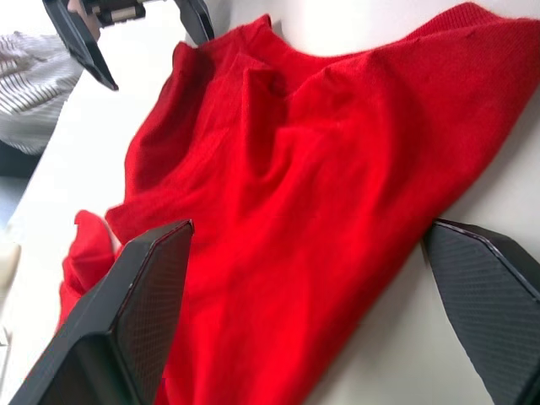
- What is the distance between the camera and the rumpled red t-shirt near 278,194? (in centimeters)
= 12.1
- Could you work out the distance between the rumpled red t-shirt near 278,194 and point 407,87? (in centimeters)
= 5.4
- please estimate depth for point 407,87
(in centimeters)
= 9.9
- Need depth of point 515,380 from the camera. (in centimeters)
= 6.3
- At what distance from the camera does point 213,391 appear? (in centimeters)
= 11.0
